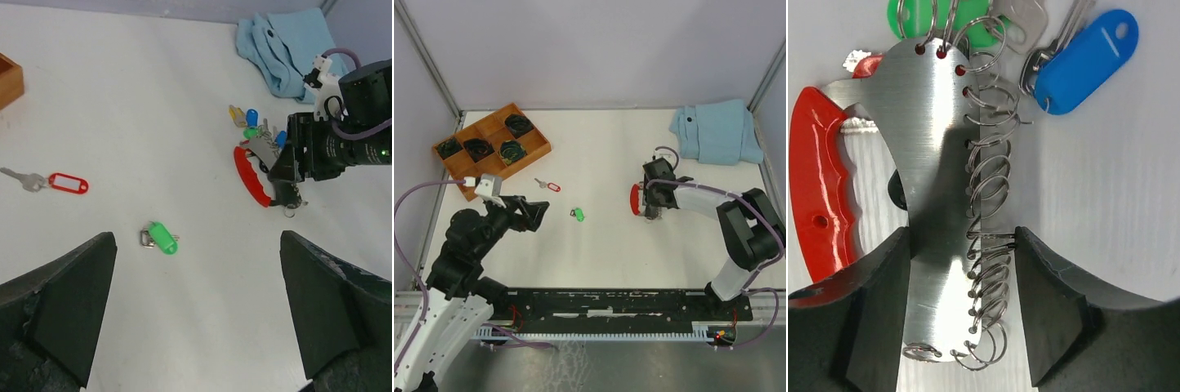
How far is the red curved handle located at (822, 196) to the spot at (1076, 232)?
Approx. 0.122 m.
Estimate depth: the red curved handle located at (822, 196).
Approx. 0.143 m.
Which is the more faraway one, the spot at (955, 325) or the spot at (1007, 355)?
The spot at (1007, 355).
